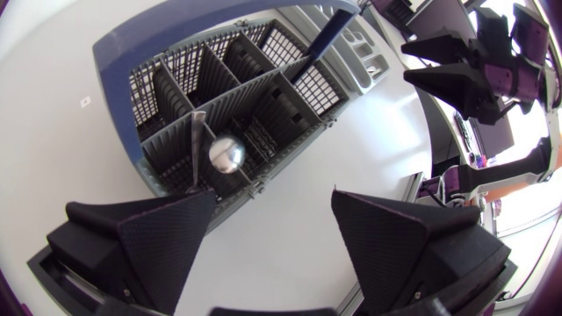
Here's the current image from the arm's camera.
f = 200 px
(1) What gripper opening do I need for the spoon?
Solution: 1.1 in
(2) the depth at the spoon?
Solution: 5.7 in
